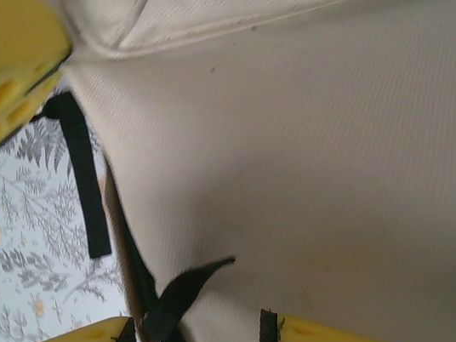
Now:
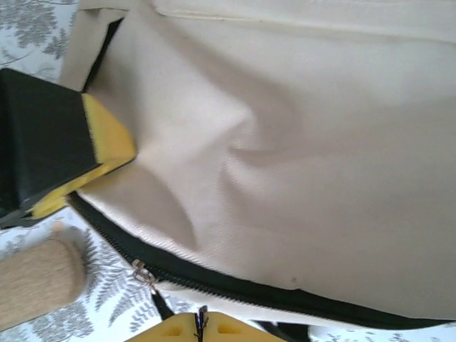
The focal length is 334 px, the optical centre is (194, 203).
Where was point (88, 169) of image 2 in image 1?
moved
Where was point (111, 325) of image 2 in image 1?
out of view
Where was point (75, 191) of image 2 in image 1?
moved
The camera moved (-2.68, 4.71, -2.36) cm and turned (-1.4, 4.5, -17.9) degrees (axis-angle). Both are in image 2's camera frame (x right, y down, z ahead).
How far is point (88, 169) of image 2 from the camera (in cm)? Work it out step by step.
Same point in image 1: it moved, so can't triangulate
Estimated depth ≈ 14.7 cm
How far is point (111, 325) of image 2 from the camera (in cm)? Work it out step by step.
Same point in image 1: out of view, so can't triangulate
Estimated depth ≈ 28.5 cm
